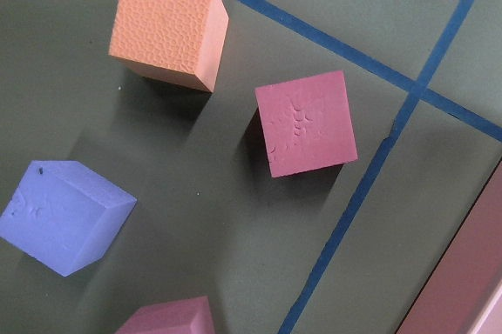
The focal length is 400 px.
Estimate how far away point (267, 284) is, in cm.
34.6
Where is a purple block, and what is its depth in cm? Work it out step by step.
Location: (64, 215)
Endpoints: (18, 186), (110, 243)
Span in the image = √((110 − 18)² + (243 − 186)²) = 108 px
Real span ≈ 7.9 cm
Distance = focal length × real span / span in the image = 400 × 7.9 / 108 = 29.3 cm
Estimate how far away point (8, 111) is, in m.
0.335
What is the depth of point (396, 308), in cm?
34.6
